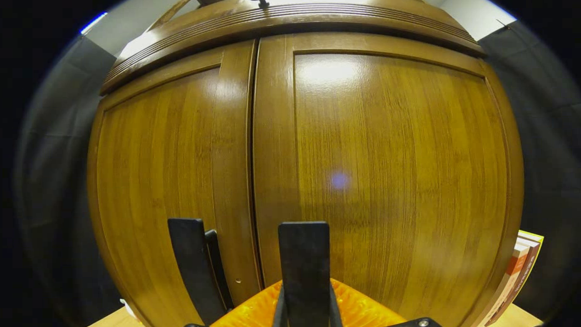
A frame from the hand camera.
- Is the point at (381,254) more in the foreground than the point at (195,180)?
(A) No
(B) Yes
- (B)
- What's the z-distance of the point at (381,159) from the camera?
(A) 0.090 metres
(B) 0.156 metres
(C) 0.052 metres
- (B)
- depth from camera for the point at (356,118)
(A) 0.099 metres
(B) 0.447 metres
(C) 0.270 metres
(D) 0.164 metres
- (D)
